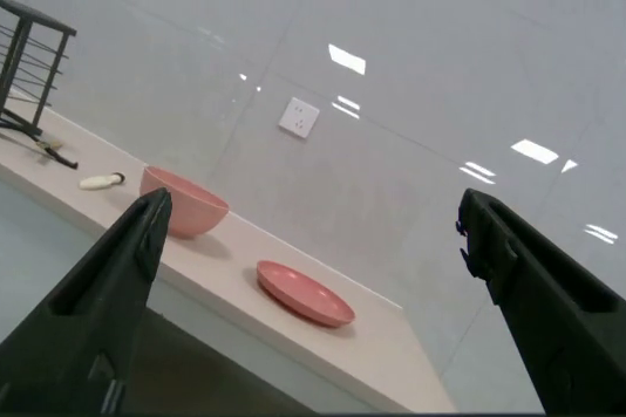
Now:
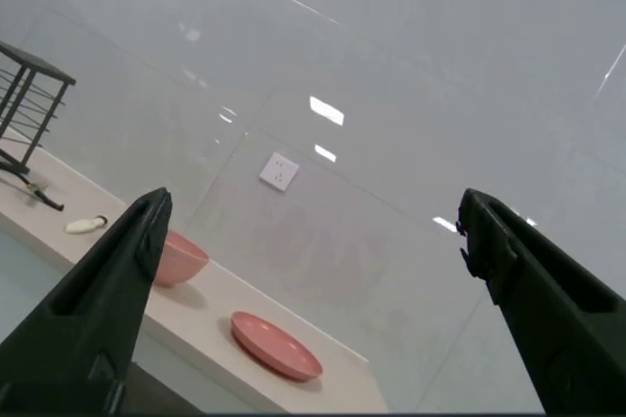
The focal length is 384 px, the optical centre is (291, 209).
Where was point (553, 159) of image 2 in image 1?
[604, 82]
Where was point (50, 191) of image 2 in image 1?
[64, 150]
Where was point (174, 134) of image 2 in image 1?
[186, 86]
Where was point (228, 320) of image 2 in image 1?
[253, 269]
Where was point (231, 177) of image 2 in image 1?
[249, 127]
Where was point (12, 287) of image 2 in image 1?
[31, 245]
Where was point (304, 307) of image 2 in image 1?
[332, 257]
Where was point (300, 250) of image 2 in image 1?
[325, 198]
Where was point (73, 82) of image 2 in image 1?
[73, 33]
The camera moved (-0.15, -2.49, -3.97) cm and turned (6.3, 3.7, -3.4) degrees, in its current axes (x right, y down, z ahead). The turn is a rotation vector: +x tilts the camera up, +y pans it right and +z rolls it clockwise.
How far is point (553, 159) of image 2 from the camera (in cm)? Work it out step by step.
Match in image 1: (604, 82)
Lens distortion: small
Corrected for the turn = (604, 82) rotated by (-6.3, -3.7, 3.4) degrees = (563, 149)
Shift in x = 563 − 553 = 10 px
Pixels from centre = 563 − 291 = 272 px
Depth = (focal length × move right − pixels from centre × move ahead) ÷ shift = (384 × (-0.15) − 272 × (-3.97)) ÷ 10 = (-57.6 − (-1079.84)) ÷ 10 = 1022.24 ÷ 10 = 102.2 cm
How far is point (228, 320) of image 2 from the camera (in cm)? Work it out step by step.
Match in image 1: (253, 269)
Lens distortion: small
Corrected for the turn = (253, 269) rotated by (-6.3, -3.7, 3.4) degrees = (222, 311)
Shift in y = 311 − 320 = -9 px, too small to triangulate
Estimated depth ≈ 64.7 cm
